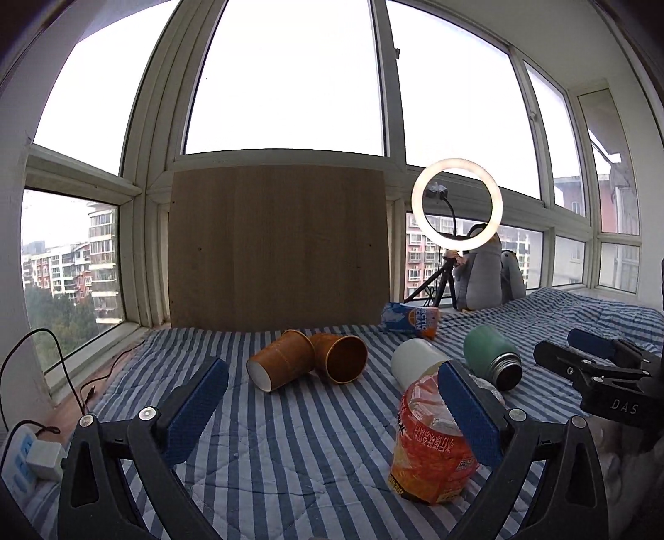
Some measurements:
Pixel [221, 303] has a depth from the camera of 0.56 metres.
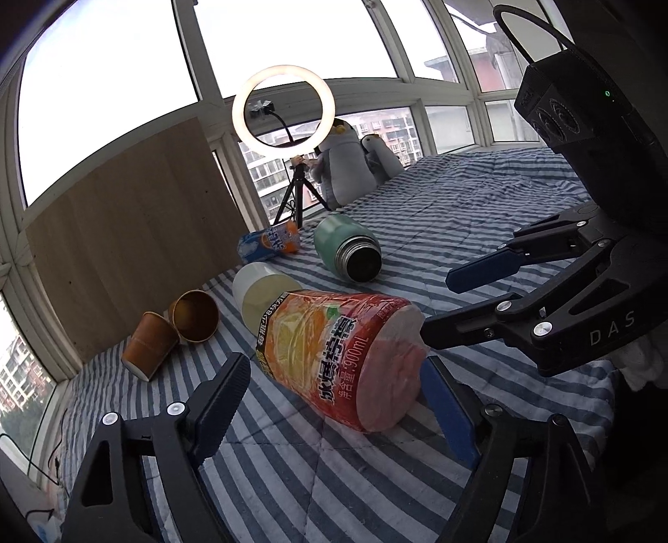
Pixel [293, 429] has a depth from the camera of 0.17 metres.
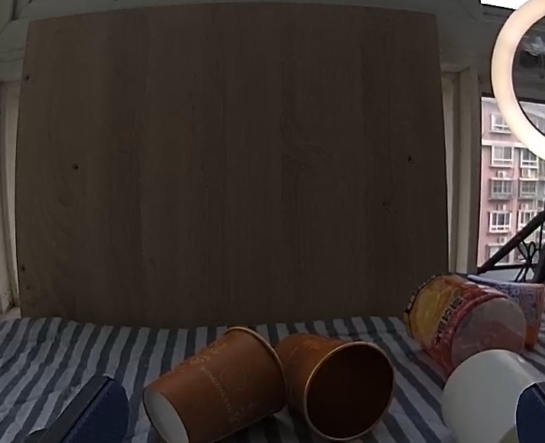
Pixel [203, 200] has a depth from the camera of 0.55 metres.
